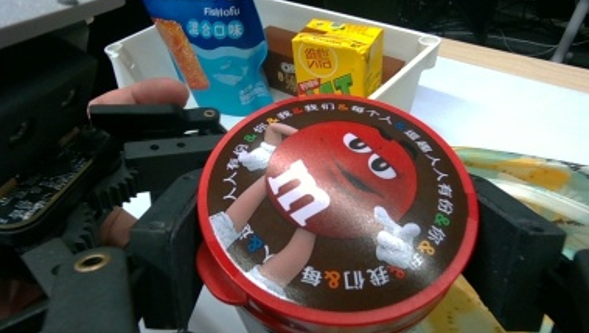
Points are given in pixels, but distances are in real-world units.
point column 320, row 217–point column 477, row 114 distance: 13 inches
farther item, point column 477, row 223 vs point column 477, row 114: point column 477, row 114
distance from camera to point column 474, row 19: 61 inches
